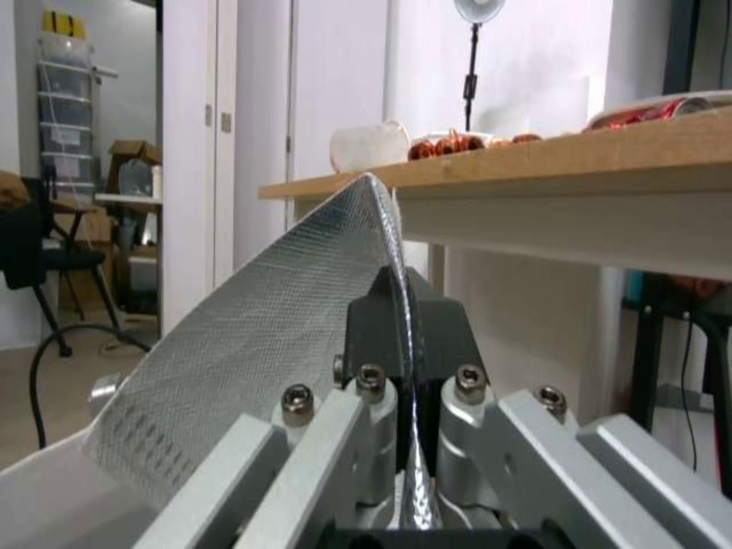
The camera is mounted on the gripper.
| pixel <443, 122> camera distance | 1.3 meters |
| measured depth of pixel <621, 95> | 0.9 meters |
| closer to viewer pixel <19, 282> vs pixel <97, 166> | pixel <19, 282> |
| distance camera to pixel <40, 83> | 3.0 meters |
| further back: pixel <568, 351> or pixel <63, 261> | pixel <63, 261> |
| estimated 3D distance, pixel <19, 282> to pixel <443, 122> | 2.2 meters |
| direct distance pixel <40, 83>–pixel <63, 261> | 1.8 meters |
